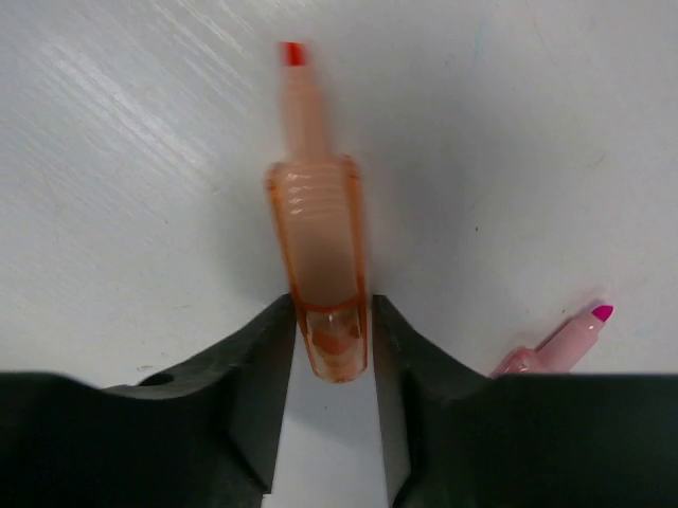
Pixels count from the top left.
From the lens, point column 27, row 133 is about 11.8 cm away.
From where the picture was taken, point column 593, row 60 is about 11.4 cm away.
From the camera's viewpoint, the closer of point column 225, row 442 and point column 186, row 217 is point column 225, row 442.
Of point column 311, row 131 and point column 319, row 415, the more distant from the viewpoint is point column 319, row 415.
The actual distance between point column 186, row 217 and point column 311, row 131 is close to 4.9 cm.
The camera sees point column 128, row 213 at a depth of 13.1 cm.
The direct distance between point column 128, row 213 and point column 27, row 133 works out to 3.4 cm.
